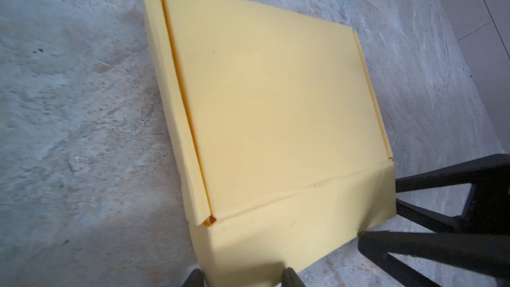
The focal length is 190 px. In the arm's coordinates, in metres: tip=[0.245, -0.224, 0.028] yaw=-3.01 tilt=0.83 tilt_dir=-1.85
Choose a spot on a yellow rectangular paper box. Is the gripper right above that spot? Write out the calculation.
Yellow rectangular paper box: pixel (280, 142)
Going straight down, the gripper lands at: (240, 279)
Offset right in the image ~ 0.014 m
Offset up in the image ~ 0.064 m
Image right, in the arm's axes = (cos(yaw), sin(yaw)) = (cos(-3.01), sin(-3.01)) = (-0.991, -0.131)
Image up, in the arm's axes = (-sin(yaw), cos(yaw)) = (0.131, -0.991)
Move = offset right * image right + offset up * image up = 0.014 * (-0.991, -0.131) + 0.064 * (0.131, -0.991) = (-0.005, -0.065) m
Goal = tip + move = (0.245, -0.224) + (-0.005, -0.065) = (0.240, -0.289) m
Length of the move = sqrt((-0.005)**2 + (-0.065)**2) = 0.065 m
Lined up (within 0.02 m)? 0.065 >= 0.02, so no
